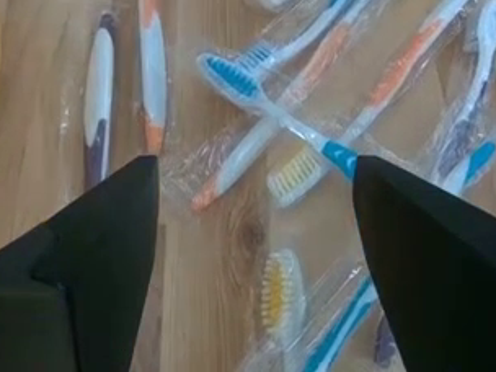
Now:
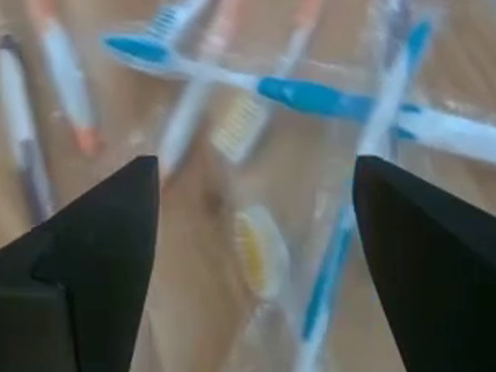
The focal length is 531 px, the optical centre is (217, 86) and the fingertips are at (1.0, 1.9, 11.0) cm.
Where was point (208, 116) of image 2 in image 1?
[268, 155]
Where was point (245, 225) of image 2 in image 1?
[274, 265]
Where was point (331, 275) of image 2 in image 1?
[342, 340]
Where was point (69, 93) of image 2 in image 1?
[151, 90]
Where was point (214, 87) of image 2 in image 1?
[283, 132]
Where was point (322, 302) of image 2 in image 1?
[323, 361]
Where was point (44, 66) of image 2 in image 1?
[137, 57]
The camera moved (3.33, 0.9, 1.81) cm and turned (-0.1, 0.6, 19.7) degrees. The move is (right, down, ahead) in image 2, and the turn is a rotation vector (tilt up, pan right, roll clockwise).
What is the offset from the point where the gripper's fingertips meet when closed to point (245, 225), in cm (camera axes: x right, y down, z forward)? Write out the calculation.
Match in image 1: (274, 265)
Lens distortion: small
With the camera's turn undone = (274, 265) rotated by (0.1, -0.6, -19.7) degrees = (325, 235)
Shift in x = 325 - 245 = 80 px
Pixels from centre = 325 - 217 = 108 px
Depth = (focal length * move right - pixels from centre * move ahead) / shift = (531 * 3.33 - 108 * 1.81) / 80 = (1768.23 - 195.48) / 80 = 1572.75 / 80 = 19.7 cm
Right of the camera = (x - centre x) * depth / focal length = (245 - 217) * 19.7 / 531 = 1.0 cm
Down from the camera = (y - centre y) * depth / focal length = (225 - 86) * 19.7 / 531 = 5.2 cm
Offset = (right, down, depth) - fingertips = (1.0, 5.2, 19.7) - (1.0, 1.9, 11.0) = (0.0, 3.3, 8.7) cm
Between the fingers? no
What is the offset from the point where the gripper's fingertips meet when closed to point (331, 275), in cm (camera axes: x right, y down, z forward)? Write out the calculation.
Match in image 1: (342, 340)
Lens distortion: small
With the camera's turn undone = (342, 340) rotated by (0.1, -0.6, -19.7) degrees = (414, 282)
Shift in x = 414 - 331 = 83 px
Pixels from centre = 414 - 217 = 197 px
Depth = (focal length * move right - pixels from centre * move ahead) / shift = (531 * 3.33 - 197 * 1.81) / 83 = (1768.23 - 356.57) / 83 = 1411.66 / 83 = 17.0 cm
Right of the camera = (x - centre x) * depth / focal length = (331 - 217) * 17.0 / 531 = 3.6 cm
Down from the camera = (y - centre y) * depth / focal length = (275 - 86) * 17.0 / 531 = 6.1 cm
Offset = (right, down, depth) - fingertips = (3.6, 6.1, 17.0) - (1.0, 1.9, 11.0) = (2.6, 4.2, 6.0) cm
Between the fingers? no
